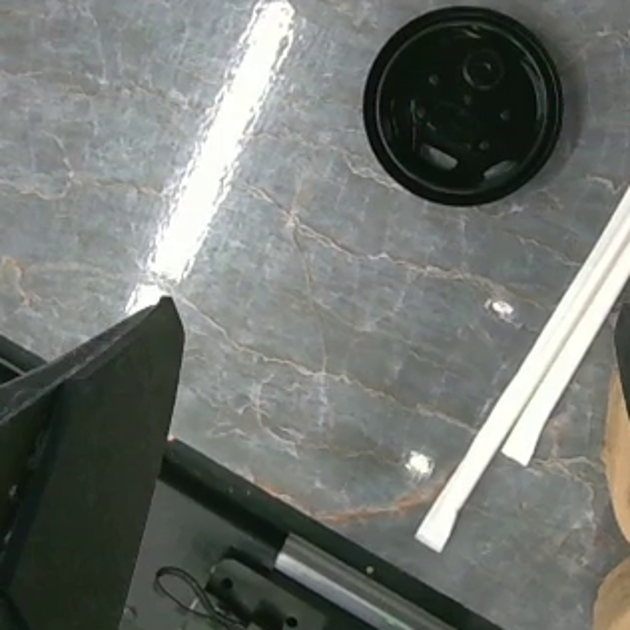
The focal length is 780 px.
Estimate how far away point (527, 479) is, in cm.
39.2
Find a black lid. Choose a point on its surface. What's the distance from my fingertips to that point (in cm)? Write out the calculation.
Where the fingertips would meet: pixel (397, 326), depth ≈ 14.9 cm
Black lid: pixel (461, 110), depth ≈ 36.9 cm
Forward = object depth - fingertip depth = 36.9 - 14.9 = 22.0 cm
Right of the fingertips ≈ 2.8 cm
Down from the fingertips ≈ -7.1 cm
Distance = sqrt(forward^2 + right^2 + down^2) = sqrt(22.0^2 + 2.8^2 + (-7.1)^2) = 23.3 cm
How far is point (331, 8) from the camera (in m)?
0.379
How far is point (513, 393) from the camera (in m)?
0.386
